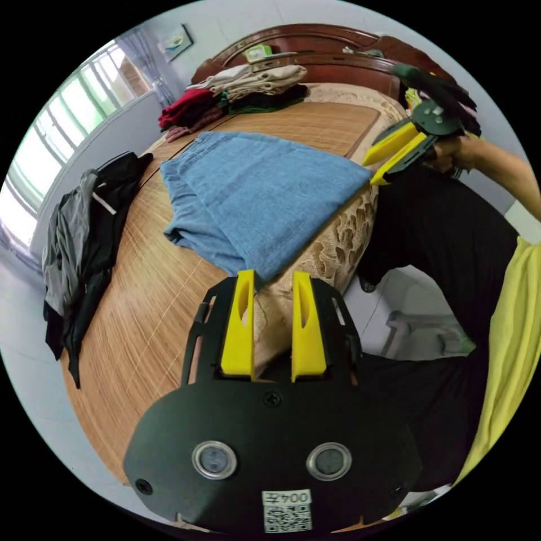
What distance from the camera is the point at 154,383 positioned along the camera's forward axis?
0.710 feet

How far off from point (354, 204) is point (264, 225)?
19.2cm

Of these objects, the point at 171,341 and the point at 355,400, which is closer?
the point at 355,400

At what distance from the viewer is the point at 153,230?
1.260ft

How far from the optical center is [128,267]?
1.177 feet

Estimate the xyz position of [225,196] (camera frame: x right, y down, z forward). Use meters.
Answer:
(-0.099, -0.170, 0.309)

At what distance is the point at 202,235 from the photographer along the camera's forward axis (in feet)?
0.92

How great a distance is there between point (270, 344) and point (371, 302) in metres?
0.78

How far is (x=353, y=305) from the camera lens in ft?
2.63

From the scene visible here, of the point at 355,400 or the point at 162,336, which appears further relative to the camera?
the point at 162,336

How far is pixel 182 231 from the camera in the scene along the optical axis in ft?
0.95

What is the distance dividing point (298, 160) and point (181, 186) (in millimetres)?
341

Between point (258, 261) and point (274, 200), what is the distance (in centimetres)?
12.2

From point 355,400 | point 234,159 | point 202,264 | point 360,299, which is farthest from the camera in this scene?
point 360,299

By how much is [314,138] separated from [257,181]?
0.28 metres

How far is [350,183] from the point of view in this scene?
0.26 m

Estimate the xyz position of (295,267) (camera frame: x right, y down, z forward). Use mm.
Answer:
(36, -13, 244)

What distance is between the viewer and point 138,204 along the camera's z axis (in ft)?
1.63

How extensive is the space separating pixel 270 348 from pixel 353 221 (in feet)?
0.90

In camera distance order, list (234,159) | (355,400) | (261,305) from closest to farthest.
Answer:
(355,400) < (261,305) < (234,159)

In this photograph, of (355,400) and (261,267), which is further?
(261,267)

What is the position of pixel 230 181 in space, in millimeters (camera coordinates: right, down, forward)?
(-95, -220, 329)

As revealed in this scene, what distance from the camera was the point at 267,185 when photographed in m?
0.29
